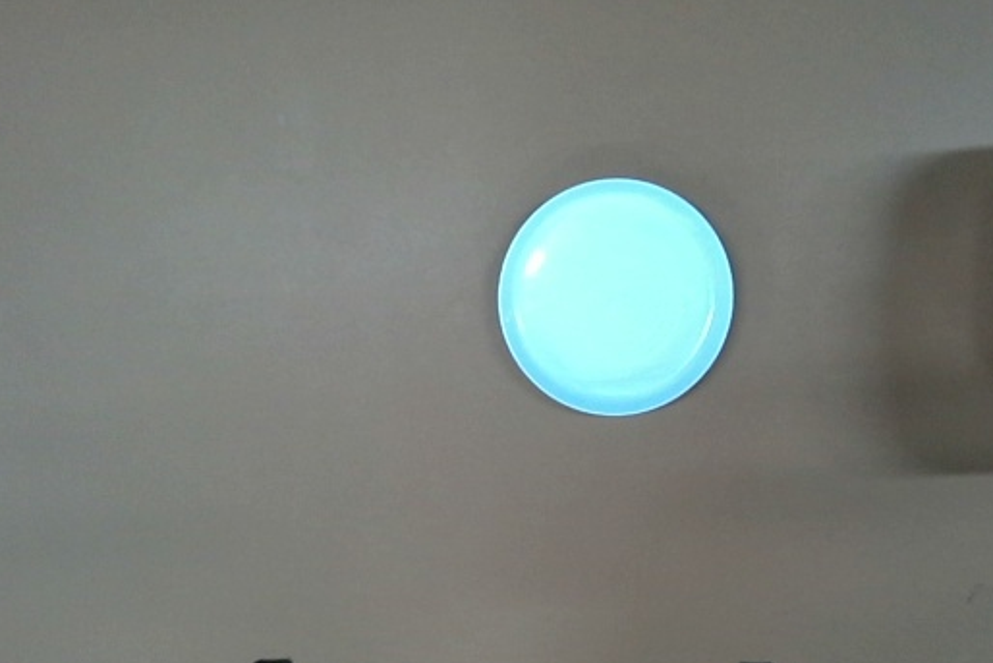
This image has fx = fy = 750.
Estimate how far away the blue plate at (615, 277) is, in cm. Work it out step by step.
Physical span ≈ 18.3 cm
Edge pixels: (616, 180), (616, 414)
Span in the image = 414 - 180 = 234 px
Distance from the camera = focal length × physical span / span in the image = 750 × 18.3 / 234 = 58.7 cm
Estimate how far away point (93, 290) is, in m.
0.631
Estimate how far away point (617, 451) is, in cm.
63.0
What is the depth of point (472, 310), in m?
0.617
